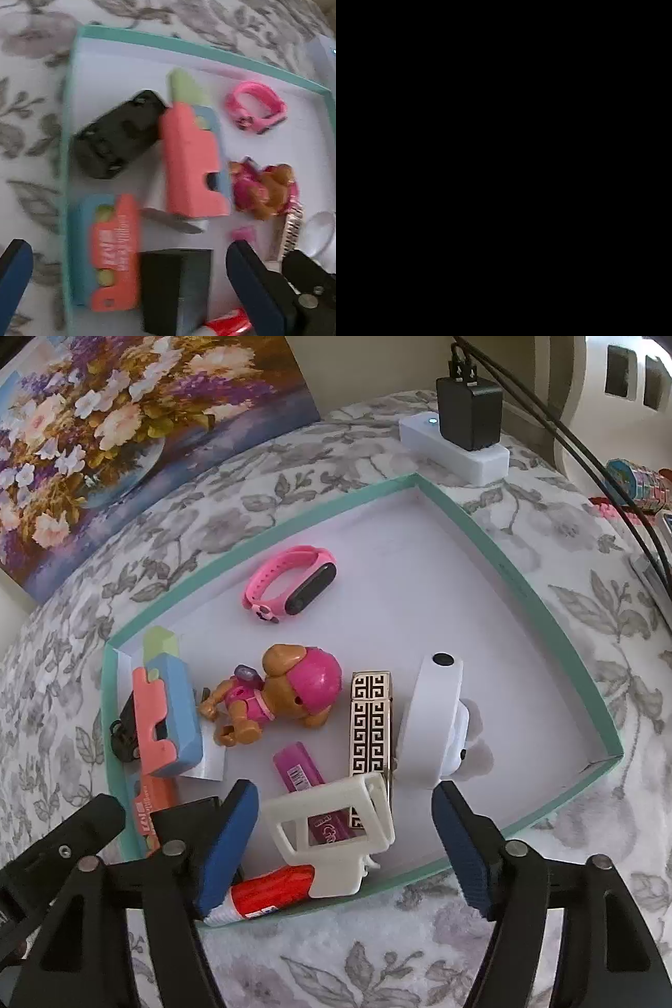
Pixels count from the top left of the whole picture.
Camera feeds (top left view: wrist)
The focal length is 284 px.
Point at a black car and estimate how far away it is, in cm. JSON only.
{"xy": [117, 135], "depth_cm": 17.5}
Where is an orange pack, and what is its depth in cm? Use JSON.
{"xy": [115, 252], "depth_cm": 15.6}
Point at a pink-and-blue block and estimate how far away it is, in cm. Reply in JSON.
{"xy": [194, 164], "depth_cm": 15.6}
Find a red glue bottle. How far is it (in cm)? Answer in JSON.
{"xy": [214, 335], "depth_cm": 14.6}
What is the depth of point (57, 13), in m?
0.22
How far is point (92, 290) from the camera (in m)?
0.15
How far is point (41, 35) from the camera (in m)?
0.21
